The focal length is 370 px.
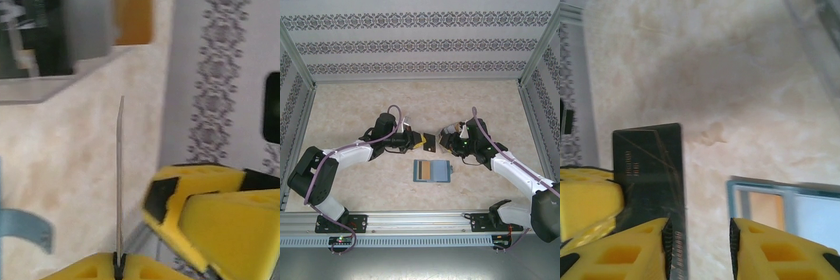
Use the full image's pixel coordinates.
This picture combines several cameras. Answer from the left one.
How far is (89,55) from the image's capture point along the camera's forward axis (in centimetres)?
22.8

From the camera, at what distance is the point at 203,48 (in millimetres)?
650

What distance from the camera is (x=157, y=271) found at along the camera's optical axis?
81mm

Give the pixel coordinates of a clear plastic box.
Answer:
(19, 91)

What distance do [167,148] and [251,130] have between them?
157 millimetres

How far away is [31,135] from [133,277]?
22.5 centimetres

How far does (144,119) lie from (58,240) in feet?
0.793

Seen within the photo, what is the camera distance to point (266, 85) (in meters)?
0.220

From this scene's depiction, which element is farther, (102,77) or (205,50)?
(205,50)

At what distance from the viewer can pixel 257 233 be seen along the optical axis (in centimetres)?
14.1

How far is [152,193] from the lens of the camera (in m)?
0.171

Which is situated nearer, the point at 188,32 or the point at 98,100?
the point at 98,100

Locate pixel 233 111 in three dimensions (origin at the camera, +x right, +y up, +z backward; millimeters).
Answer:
(161, 49, -659)

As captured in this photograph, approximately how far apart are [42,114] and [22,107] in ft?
0.090

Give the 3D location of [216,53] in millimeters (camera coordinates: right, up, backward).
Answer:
(131, 148, -645)

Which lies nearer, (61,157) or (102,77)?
(61,157)

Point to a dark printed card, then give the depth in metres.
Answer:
(9, 3), 0.190 metres

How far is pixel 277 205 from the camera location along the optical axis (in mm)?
146

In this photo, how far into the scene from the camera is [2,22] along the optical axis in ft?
0.642
